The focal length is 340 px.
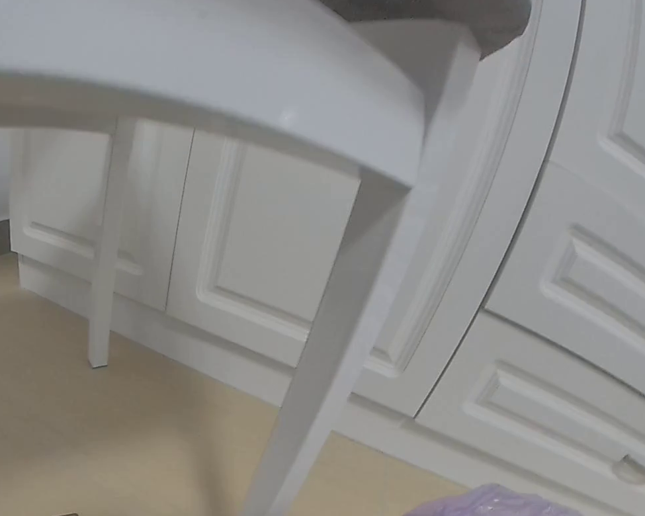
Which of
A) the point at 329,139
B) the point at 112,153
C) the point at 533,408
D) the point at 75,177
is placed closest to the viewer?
the point at 329,139

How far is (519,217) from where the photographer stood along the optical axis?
0.382m

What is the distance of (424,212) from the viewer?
151 mm

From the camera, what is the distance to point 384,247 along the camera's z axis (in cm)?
14.6

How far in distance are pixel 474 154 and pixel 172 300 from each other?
43.6 cm

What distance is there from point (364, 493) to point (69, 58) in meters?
0.491

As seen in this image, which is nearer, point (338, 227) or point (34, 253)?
point (338, 227)

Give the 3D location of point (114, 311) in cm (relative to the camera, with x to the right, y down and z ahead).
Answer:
(-35.1, 7.8, 51.2)

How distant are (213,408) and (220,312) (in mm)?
141

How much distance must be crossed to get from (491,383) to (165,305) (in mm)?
474

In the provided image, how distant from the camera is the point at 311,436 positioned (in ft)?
0.556

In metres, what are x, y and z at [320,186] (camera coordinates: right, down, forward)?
(-0.001, -0.084, 0.417)

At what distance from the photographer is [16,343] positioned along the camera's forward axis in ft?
1.298

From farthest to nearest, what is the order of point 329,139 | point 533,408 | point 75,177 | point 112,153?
point 75,177 > point 533,408 > point 112,153 > point 329,139

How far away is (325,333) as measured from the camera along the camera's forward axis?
0.531 feet

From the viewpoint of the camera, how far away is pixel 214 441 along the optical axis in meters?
0.381

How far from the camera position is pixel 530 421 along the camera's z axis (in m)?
0.418

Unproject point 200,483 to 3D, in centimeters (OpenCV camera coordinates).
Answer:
(-12.9, 25.1, 31.0)

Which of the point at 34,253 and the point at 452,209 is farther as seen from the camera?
the point at 34,253

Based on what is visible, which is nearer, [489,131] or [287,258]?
[489,131]

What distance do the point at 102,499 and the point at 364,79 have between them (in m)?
0.396

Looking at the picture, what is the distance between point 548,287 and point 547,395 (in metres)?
0.149

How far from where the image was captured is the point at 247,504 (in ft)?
0.644
